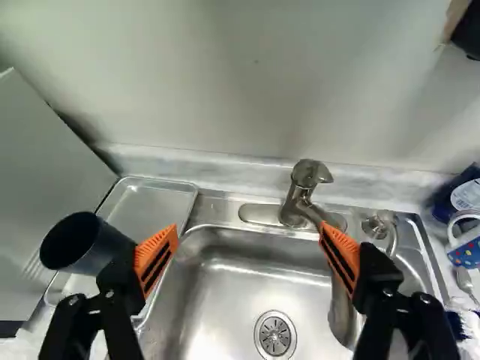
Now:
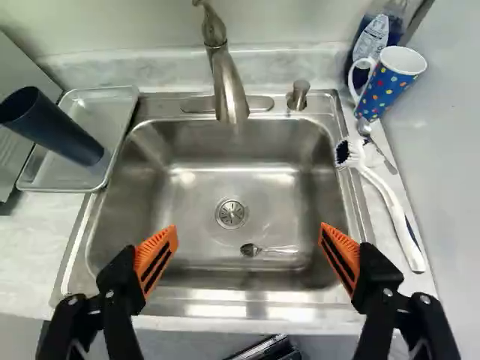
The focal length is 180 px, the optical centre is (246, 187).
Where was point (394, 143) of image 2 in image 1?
out of view
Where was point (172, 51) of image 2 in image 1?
[242, 160]
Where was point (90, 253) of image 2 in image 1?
out of view
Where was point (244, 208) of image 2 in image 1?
[290, 333]
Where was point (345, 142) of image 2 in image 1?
[455, 314]
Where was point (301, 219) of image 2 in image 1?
out of view
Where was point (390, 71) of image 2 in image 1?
out of view
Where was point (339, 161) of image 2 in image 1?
hidden
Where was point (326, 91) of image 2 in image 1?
[408, 215]
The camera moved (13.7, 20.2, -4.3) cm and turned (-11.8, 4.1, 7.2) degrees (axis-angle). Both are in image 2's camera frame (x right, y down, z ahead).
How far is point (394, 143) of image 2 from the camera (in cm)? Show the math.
In image 1: out of view, so can't triangulate
Estimated depth ≈ 42.6 cm
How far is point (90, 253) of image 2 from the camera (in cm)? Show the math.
In image 1: out of view, so can't triangulate
Estimated depth ≈ 36.4 cm
